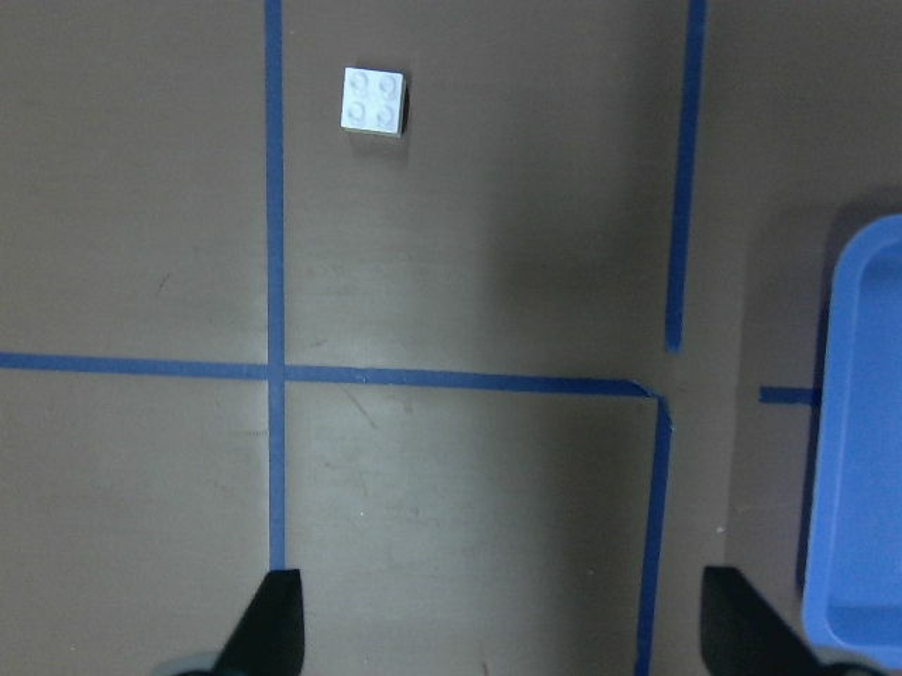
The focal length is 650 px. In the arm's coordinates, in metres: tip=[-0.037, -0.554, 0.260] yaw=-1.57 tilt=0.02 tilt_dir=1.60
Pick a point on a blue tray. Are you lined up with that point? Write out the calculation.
Blue tray: pixel (853, 578)
Spot straight below the gripper: (487, 388)
Error right in the image ≈ 0.231 m
Error up in the image ≈ -0.127 m
Image right, in the arm's axes = (cos(yaw), sin(yaw)) = (cos(-1.57), sin(-1.57)) = (0.001, -1.000)
Image up, in the arm's axes = (-sin(yaw), cos(yaw)) = (1.000, 0.001)
Move = error right × image right + error up × image up = 0.231 × (0.001, -1.000) + (-0.127) × (1.000, 0.001) = (-0.127, -0.231) m
New position = tip + move = (-0.037, -0.554) + (-0.127, -0.231) = (-0.164, -0.785) m
Distance to move = √((-0.127)² + (-0.231)²) = 0.264 m
Lined up (within 0.02 m)? 0.264 ≥ 0.02, so no
